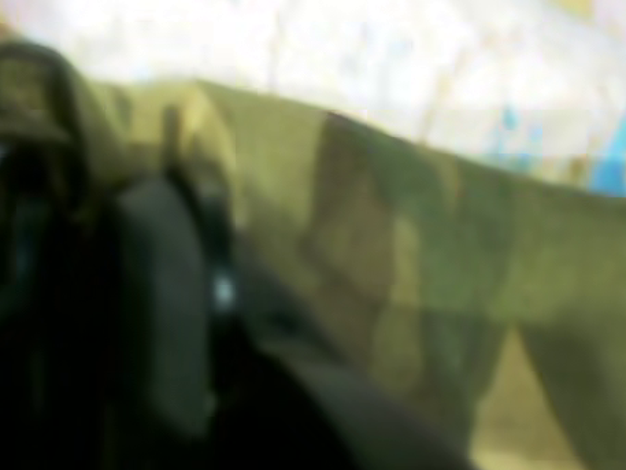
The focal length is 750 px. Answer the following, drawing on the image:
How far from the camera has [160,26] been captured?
0.161 meters

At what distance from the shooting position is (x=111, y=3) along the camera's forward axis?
0.158 m

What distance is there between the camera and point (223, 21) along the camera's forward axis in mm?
165

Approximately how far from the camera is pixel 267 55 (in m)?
0.169

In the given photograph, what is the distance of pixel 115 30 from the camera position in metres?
0.158

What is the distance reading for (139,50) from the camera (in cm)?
15.9

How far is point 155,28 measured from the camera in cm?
16.1
